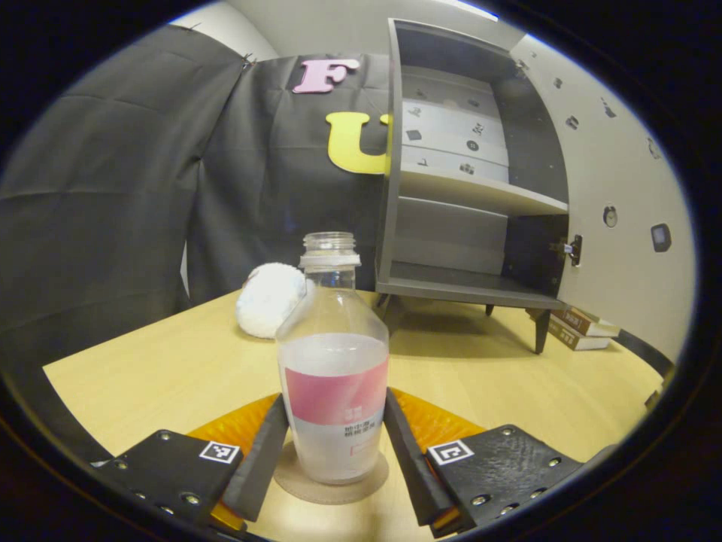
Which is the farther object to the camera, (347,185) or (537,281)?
(347,185)

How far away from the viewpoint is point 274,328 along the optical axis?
1.271 ft

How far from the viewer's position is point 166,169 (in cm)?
59.4

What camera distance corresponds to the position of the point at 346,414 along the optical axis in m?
0.099

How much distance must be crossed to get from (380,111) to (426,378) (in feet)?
3.260

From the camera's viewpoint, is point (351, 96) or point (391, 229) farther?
point (351, 96)

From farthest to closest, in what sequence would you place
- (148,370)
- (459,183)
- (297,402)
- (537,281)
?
(537,281) > (459,183) > (148,370) > (297,402)

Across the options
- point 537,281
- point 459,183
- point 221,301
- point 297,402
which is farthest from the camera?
point 221,301

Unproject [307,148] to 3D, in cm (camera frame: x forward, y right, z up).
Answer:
(76.6, -18.6, 51.4)

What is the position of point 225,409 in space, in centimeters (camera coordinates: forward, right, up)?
(20.1, -15.2, -18.3)

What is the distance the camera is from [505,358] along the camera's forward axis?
1.259 feet

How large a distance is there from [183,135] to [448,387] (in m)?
1.199

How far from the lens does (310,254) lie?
4.65 inches

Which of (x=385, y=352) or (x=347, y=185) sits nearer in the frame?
(x=385, y=352)

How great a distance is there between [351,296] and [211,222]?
92.2 cm

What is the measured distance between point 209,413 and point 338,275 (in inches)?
9.74

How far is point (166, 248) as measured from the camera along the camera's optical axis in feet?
2.201

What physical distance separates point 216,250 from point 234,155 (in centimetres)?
44.7

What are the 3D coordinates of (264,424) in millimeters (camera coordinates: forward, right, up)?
(89, -45, -87)

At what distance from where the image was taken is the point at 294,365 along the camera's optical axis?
102 mm

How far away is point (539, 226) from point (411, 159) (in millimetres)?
391

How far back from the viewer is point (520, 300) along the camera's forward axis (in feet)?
1.143

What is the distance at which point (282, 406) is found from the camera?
11.5 cm
